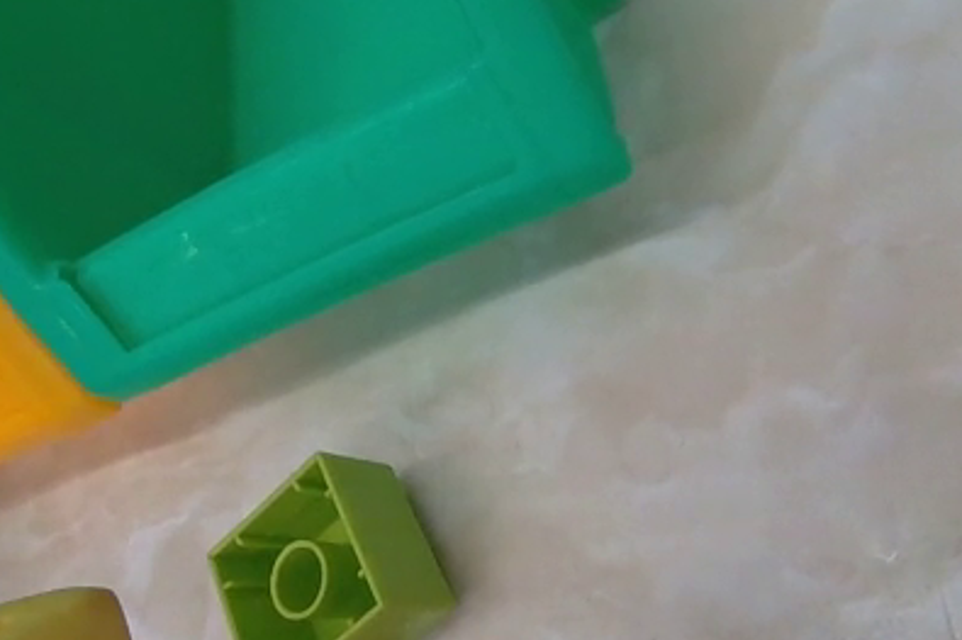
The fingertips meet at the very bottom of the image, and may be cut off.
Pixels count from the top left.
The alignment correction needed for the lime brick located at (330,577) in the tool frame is 4.6 cm to the left and 4.4 cm down.
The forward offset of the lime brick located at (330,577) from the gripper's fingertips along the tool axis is 5.5 cm.
